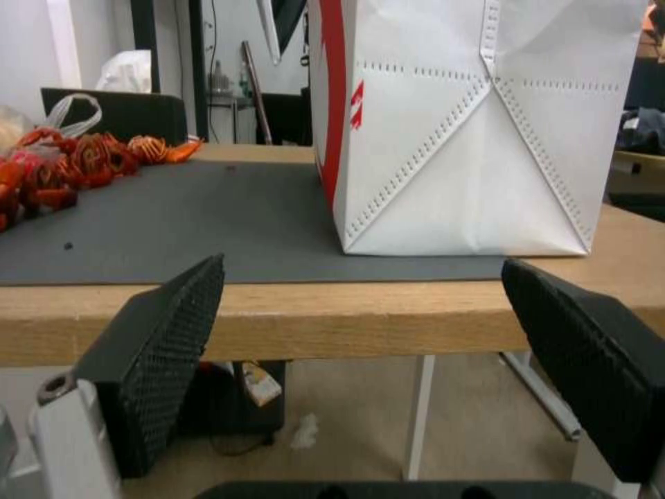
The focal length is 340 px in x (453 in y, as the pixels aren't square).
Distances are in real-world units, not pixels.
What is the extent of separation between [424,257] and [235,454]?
41.45 inches

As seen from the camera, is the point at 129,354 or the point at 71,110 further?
the point at 71,110

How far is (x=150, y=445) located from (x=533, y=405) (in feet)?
5.549

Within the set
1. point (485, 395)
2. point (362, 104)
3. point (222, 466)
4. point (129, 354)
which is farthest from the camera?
point (485, 395)

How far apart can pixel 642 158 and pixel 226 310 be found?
1.223 meters

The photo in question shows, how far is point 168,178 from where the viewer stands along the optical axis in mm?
438

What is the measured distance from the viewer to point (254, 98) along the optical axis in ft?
8.437

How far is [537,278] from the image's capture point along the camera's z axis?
101mm

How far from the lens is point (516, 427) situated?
131.9 centimetres

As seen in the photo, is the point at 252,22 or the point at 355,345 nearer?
the point at 355,345

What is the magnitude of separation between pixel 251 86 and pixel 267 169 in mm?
2309

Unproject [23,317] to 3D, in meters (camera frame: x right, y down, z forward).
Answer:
(-0.158, 0.026, 0.171)

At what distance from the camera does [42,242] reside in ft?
0.808

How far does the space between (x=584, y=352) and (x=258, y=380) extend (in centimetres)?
129.5

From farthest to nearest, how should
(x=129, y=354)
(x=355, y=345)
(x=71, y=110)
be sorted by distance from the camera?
(x=71, y=110) > (x=355, y=345) > (x=129, y=354)

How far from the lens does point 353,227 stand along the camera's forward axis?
9.26 inches

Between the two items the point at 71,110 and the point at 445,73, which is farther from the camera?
the point at 71,110

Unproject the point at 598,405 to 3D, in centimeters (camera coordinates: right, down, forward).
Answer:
(6.3, 2.7, 7.9)

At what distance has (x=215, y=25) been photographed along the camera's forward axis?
8.381 ft

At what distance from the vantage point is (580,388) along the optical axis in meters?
0.085

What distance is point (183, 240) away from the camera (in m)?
0.256

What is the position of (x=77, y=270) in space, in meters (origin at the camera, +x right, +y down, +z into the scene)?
(-0.161, 0.010, 0.210)

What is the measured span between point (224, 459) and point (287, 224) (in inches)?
38.95
